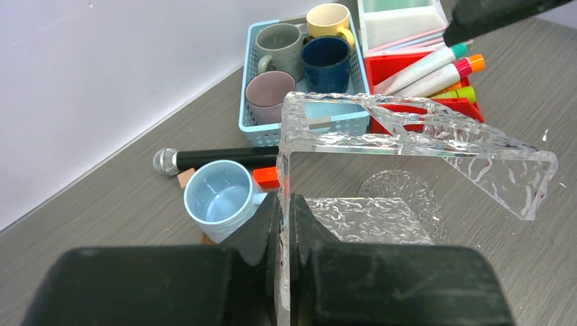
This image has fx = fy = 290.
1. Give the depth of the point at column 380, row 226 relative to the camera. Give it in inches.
Close to 7.3 inches.
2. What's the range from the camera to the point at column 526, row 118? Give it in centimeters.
It's 48.2 centimeters away.
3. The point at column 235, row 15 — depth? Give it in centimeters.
The depth is 62.7 centimeters.
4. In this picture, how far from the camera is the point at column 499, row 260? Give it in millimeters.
It's 375 millimeters away.
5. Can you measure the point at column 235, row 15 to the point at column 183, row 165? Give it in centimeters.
Roughly 35.0 centimeters in a straight line.
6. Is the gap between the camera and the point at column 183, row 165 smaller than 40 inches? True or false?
True
